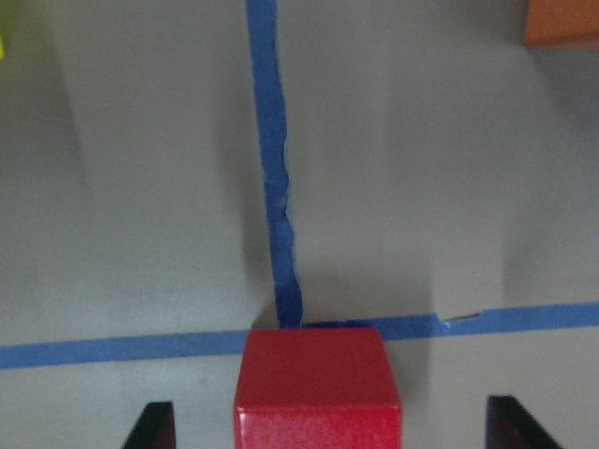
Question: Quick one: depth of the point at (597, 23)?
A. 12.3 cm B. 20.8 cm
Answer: A

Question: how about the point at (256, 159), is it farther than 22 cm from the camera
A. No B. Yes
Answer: A

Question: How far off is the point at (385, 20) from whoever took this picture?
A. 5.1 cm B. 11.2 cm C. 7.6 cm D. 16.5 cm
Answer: D

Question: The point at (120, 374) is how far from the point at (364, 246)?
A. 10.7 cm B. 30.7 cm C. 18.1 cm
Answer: A

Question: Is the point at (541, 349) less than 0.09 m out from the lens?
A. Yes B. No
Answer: B

